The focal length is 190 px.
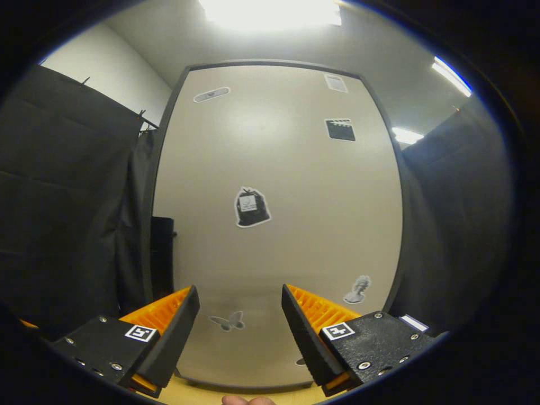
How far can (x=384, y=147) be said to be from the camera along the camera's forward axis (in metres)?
0.242

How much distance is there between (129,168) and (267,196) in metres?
1.003

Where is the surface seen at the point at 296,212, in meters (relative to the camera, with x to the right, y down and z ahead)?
(0.034, 0.014, 0.222)

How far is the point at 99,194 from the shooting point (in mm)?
574

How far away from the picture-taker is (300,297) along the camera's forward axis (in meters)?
0.127

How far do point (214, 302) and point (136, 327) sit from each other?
0.164 metres

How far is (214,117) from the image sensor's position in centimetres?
24.1

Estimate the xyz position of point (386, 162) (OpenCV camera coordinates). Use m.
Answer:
(0.193, -0.073, 0.238)

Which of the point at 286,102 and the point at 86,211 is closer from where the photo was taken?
the point at 286,102

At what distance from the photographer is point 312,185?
0.748 ft

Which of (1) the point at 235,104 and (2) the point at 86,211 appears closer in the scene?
(1) the point at 235,104

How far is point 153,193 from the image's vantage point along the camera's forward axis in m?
0.214

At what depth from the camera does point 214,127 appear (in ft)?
0.778

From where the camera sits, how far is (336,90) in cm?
25.9

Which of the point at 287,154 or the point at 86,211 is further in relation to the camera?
the point at 86,211

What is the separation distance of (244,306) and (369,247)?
19.4 cm

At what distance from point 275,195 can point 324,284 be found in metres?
0.149

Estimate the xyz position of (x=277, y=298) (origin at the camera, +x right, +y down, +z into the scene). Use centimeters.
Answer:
(1.5, 14.1, 20.3)

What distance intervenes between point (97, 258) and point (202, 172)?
81.5 centimetres

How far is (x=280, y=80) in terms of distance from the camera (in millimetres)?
261

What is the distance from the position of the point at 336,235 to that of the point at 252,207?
0.116m
